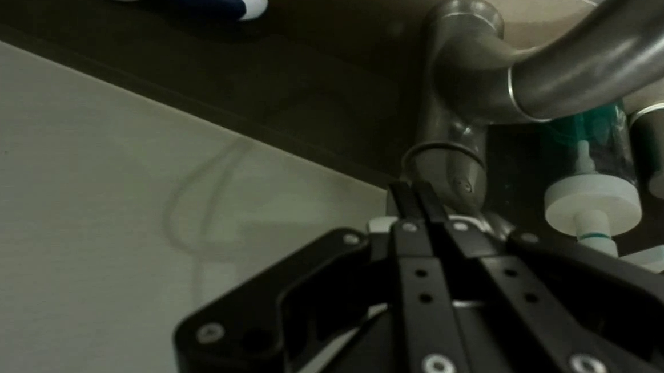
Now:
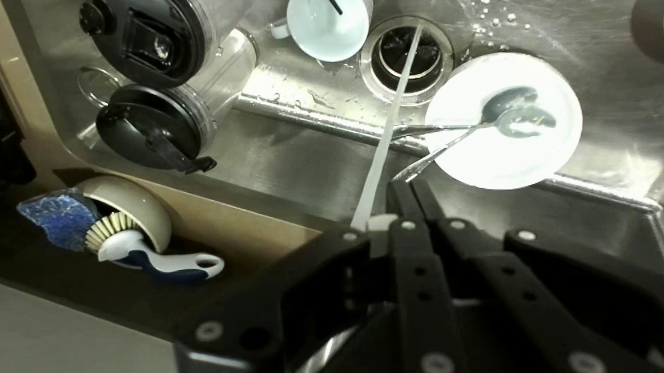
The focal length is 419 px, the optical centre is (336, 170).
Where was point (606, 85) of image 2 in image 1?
out of view
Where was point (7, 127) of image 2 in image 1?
out of view
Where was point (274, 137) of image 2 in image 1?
out of view
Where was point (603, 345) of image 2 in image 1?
on the gripper
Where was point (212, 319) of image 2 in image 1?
on the gripper
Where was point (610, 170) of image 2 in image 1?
out of view
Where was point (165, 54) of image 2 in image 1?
out of view
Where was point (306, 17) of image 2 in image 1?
out of view
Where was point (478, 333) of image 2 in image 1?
on the gripper
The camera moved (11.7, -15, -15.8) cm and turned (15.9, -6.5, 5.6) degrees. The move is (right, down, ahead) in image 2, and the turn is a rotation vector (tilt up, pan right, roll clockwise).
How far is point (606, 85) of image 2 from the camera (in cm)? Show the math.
Match in image 1: out of view, so can't triangulate
Depth by eye: about 48.6 cm
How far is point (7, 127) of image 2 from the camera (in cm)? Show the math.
Match in image 1: out of view, so can't triangulate
Depth by eye: about 48.1 cm
